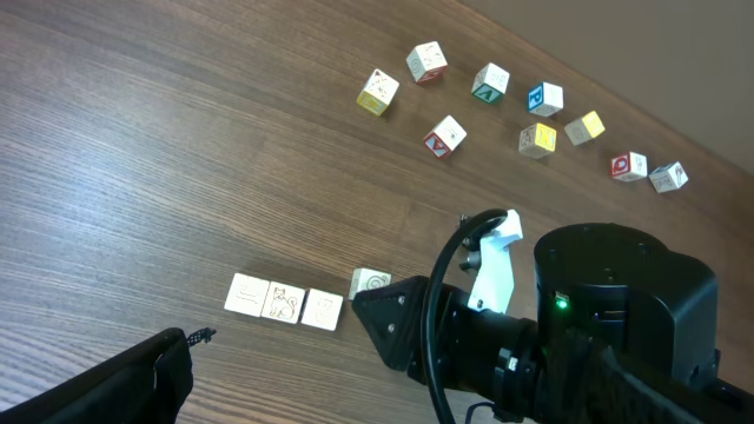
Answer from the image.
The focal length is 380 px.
Prompt: After a quarter turn counterclockwise, is the yellow cube at pixel <537, 136> above or below the white cube at pixel <321, 316>?
Response: above

Prompt: If the box drawn around the yellow cube at pixel <537, 136> is expanded until it covers the white cube at pixel <321, 316> too, which vertical edge of the box stays where it was, the right or left one?
Response: right

